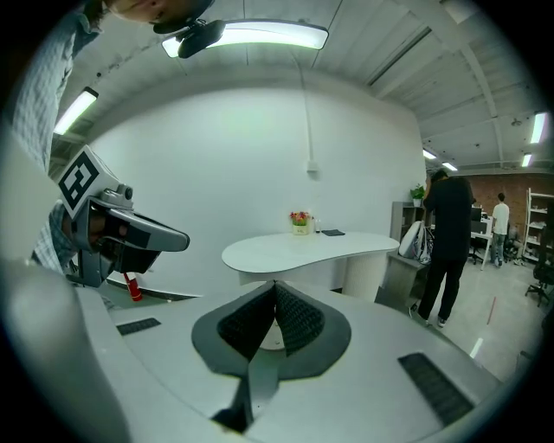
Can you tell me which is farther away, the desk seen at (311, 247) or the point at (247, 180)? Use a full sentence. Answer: Measured from the camera, the farther of the desk seen at (311, 247) and the point at (247, 180) is the point at (247, 180).
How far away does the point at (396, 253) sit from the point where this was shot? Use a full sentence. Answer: Measured from the camera, the point at (396, 253) is 1142 mm away.
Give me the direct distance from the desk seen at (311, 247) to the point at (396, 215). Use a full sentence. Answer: The desk seen at (311, 247) and the point at (396, 215) sit about 1189 mm from each other.
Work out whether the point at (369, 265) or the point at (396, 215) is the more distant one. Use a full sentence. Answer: From the camera's viewpoint, the farther of the point at (369, 265) and the point at (396, 215) is the point at (396, 215).
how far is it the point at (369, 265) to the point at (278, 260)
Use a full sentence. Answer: As the crow flies, the point at (369, 265) to the point at (278, 260) is 646 mm.
